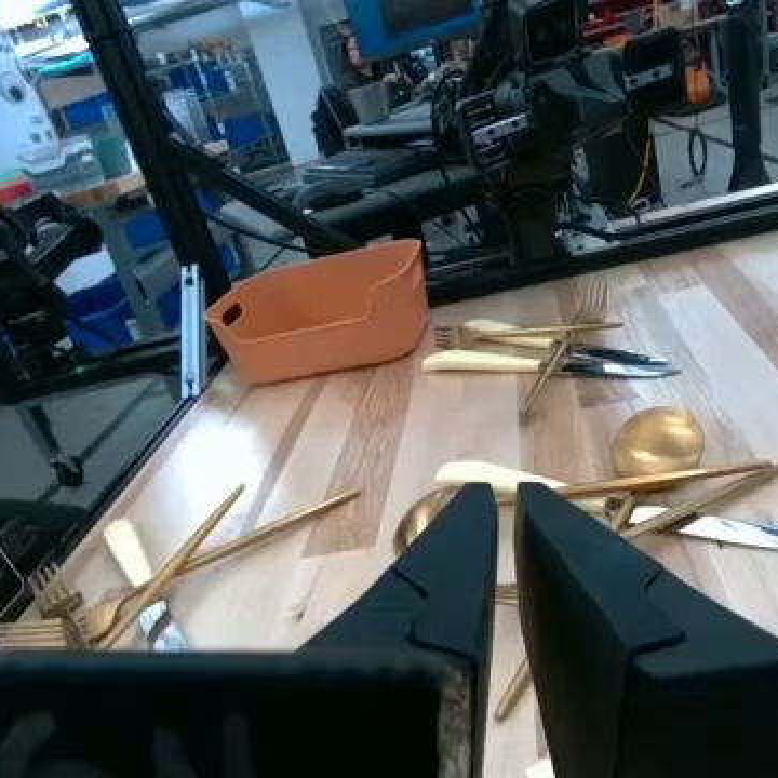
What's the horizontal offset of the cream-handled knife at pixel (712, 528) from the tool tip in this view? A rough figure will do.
From here, 12 cm right.
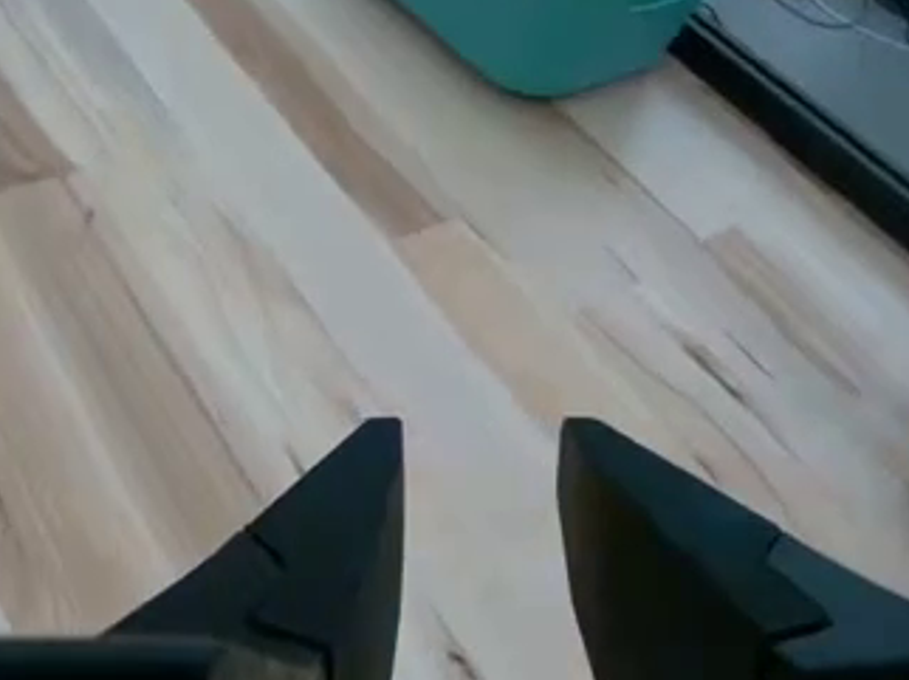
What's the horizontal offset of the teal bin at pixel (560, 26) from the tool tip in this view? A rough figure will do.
From here, 6 cm right.
